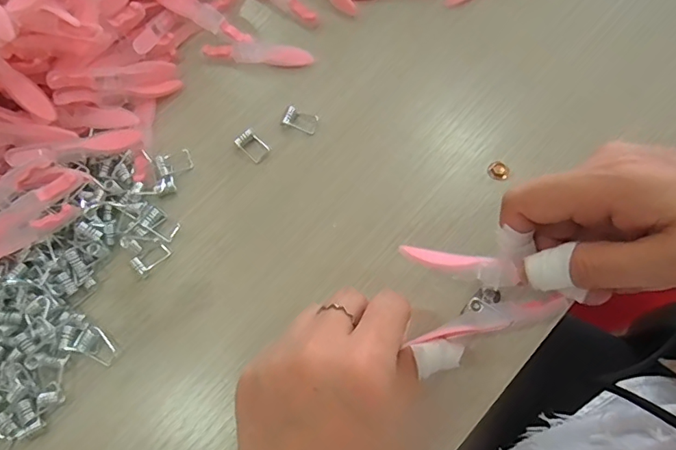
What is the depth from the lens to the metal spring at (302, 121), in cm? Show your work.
Edge pixels: (284, 113), (317, 127)
Physical size across the line of sight ≈ 2.3 cm
Size in pixels = √((317 − 284)² + (127 − 113)²) = 36 px
Focal length ≈ 480 px
Distance = focal length × physical size / size in pixels = 480 × 2.3 / 36 = 30.7 cm
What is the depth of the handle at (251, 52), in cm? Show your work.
Edge pixels: (203, 47), (314, 59)
Physical size across the line of sight ≈ 7.8 cm
Size in pixels = √((314 − 203)² + (59 − 47)²) = 112 px
Distance = focal length × physical size / size in pixels = 480 × 7.8 / 112 = 33.4 cm
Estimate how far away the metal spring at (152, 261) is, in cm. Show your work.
Edge pixels: (135, 271), (167, 245)
Physical size across the line of sight ≈ 2.5 cm
Size in pixels = √((167 − 135)² + (271 − 245)²) = 41 px
Distance = focal length × physical size / size in pixels = 480 × 2.5 / 41 = 29.3 cm
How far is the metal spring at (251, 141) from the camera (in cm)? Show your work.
Edge pixels: (240, 134), (265, 158)
Physical size across the line of sight ≈ 2.2 cm
Size in pixels = √((265 − 240)² + (158 − 134)²) = 35 px
Distance = focal length × physical size / size in pixels = 480 × 2.2 / 35 = 30.2 cm
